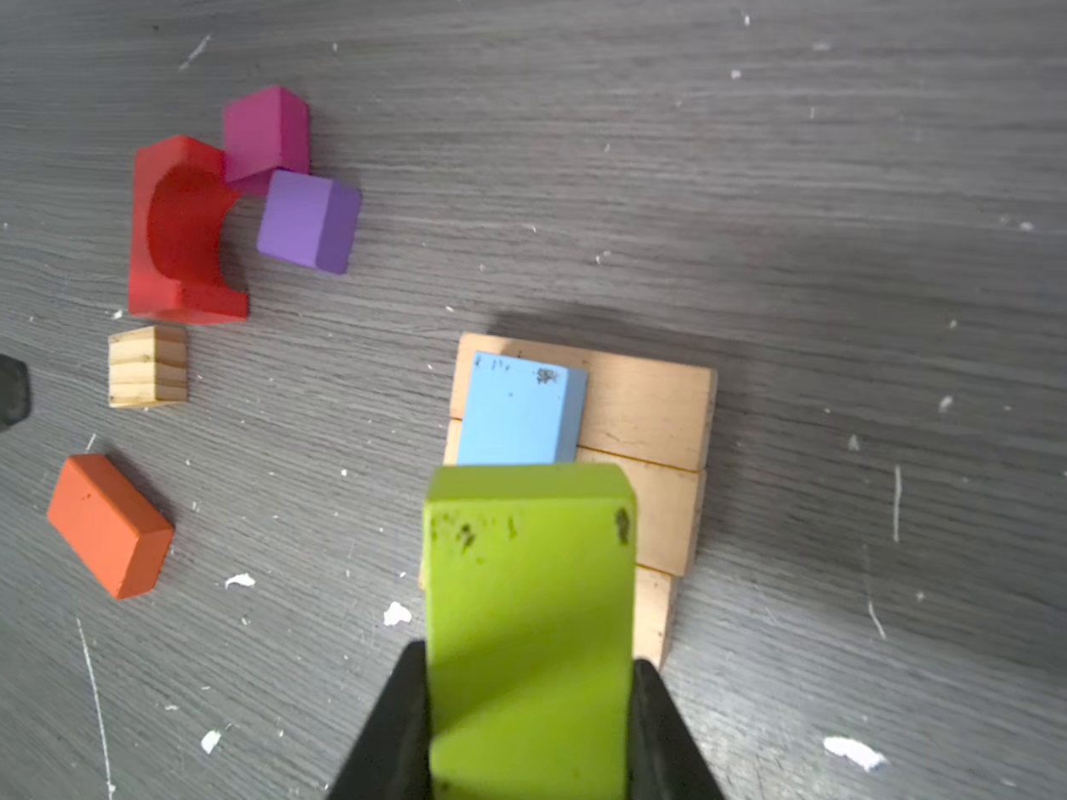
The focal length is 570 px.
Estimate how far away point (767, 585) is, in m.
0.146
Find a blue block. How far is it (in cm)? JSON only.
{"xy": [525, 400], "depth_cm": 14.5}
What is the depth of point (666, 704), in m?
0.079
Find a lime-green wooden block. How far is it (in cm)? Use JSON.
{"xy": [530, 530], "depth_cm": 7.7}
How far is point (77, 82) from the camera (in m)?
0.288
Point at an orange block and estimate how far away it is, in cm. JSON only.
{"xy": [119, 533], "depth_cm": 22.9}
